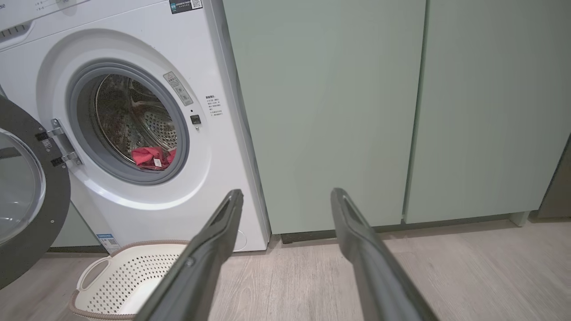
Which is further into the scene, the spot at (291, 191) or the spot at (366, 83)?
Answer:
The farther one is the spot at (291, 191).
For the white washing machine at (133, 40) and the cream basket at (120, 281), which is farther from the camera?
Answer:
Probably the cream basket.
What's the depth to the spot at (84, 257)? (Unit: centimetres) No need to be exact.
Answer:
Around 91 cm.
Report the depth value at the spot at (354, 40). (Unit: centimetres) No need to be exact.
Answer:
Estimated at 47 cm.
